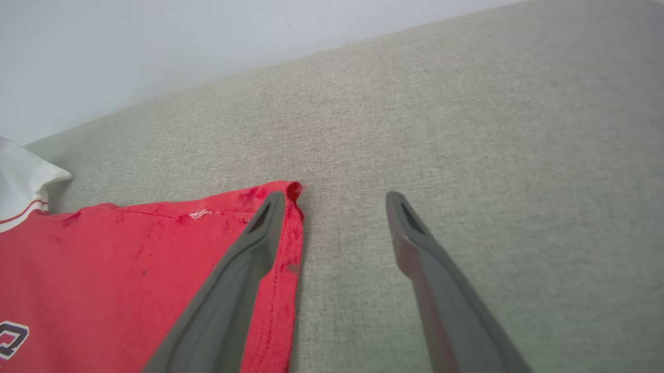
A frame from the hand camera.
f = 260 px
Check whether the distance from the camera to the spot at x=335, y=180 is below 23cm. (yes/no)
yes
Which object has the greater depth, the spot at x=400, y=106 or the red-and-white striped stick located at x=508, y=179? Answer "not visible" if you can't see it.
not visible
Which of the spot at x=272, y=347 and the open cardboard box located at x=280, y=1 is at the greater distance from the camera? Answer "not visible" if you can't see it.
not visible
